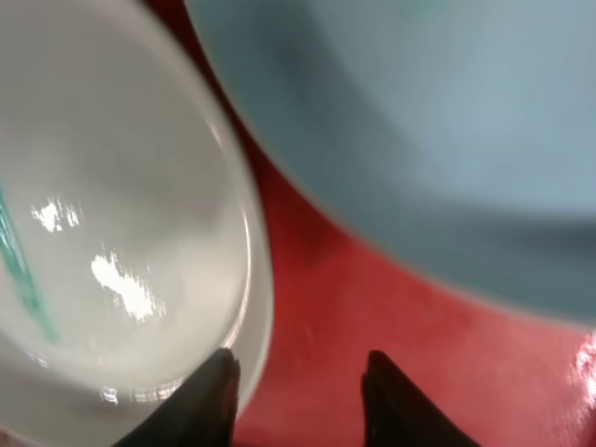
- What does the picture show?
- A blurry close-up of a shiny white dish with a green mark and a pale blue dish on a red surface, with dark gripper tips at the bottom.
- What's the z-distance of the white plate located at (65, 224) from the camera, in mm?
- 145 mm.
- does the point at (186, 67) exceed 60 mm in distance from the camera
(yes/no)
- Yes.
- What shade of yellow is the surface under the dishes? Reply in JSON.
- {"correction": "the surface is not yellow", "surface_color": "red"}
- In terms of depth, which comes first from the camera: the pale blue plate located at (463, 112) or the point located at (401, 324)?
- The pale blue plate.
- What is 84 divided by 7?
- It's 12
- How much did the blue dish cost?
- I can't tell its price from a photo.
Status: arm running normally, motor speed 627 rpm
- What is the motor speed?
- 627 rpm
